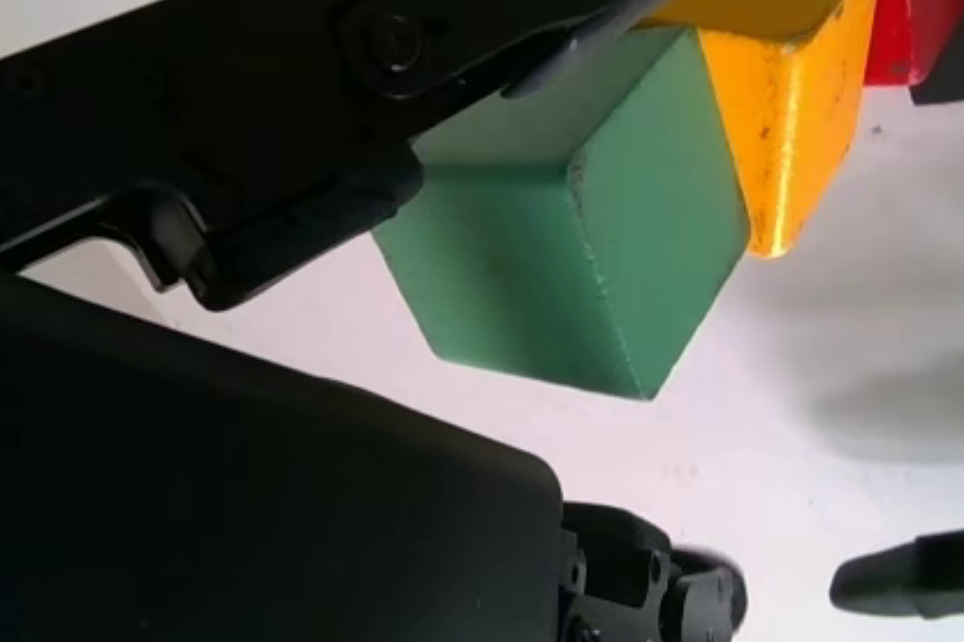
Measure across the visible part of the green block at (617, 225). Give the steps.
Physical span ~ 6.3 cm
Edges: (419, 319), (733, 171)
Span in the image = sqrt((733 - 419)**2 + (319 - 171)**2) = 347 px
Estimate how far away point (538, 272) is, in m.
0.143
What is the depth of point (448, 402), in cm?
48.8
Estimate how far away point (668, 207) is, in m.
0.152
